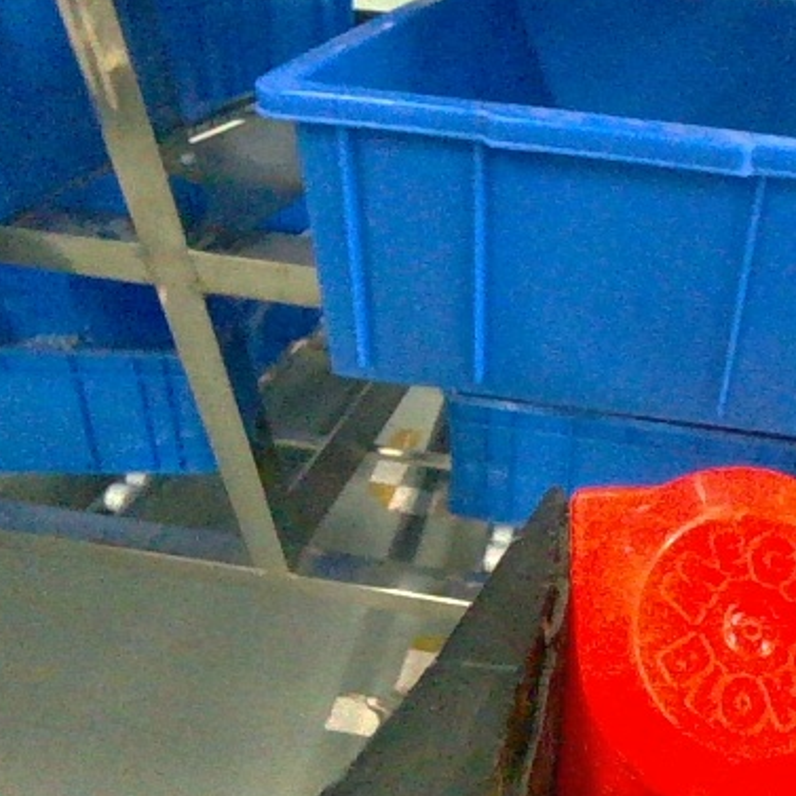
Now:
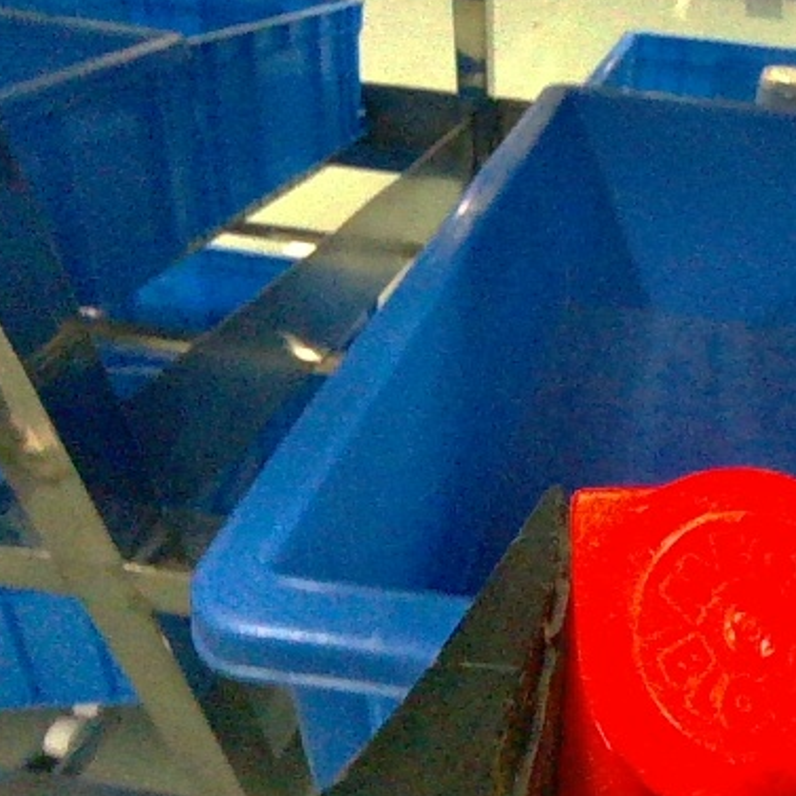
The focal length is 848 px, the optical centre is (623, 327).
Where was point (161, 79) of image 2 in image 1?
out of view
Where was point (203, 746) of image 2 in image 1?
[234, 432]
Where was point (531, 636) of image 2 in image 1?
on the gripper
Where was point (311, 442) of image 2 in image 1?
[313, 58]
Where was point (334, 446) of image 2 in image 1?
[325, 59]
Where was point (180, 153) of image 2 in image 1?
[213, 29]
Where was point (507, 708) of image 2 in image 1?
on the gripper
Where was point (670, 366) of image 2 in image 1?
hidden
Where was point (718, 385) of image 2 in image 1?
hidden
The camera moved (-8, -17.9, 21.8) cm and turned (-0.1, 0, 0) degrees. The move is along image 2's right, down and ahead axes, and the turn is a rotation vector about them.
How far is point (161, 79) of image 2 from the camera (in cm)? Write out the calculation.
In image 1: out of view, so can't triangulate
Depth by eye ≈ 62.1 cm
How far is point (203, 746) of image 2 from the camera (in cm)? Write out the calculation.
In image 1: (234, 432)
Lens distortion: small
Corrected for the turn = (234, 432) rotated by (0.1, 0, 0) degrees = (234, 430)
Shift in y = 430 - 746 = -316 px
Pixels from centre = 430 - 327 = 103 px
Depth = (focal length × move down - pixels from centre × move ahead) / shift = (848 × (-17.9) - 103 × 21.8) / (-316) = (-15179.2 - 2245.4) / (-316) = -17424.6 / (-316) = 55.1 cm
